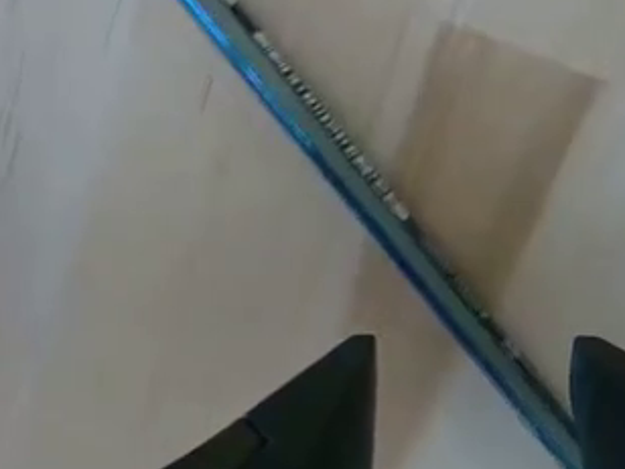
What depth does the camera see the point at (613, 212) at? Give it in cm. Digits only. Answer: 12.1
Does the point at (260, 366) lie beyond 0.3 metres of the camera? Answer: No.
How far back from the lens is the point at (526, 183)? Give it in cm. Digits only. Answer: 12.1
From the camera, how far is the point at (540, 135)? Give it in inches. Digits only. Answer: 4.7
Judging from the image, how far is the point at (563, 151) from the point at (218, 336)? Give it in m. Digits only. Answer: 0.075
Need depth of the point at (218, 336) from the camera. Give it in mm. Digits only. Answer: 130
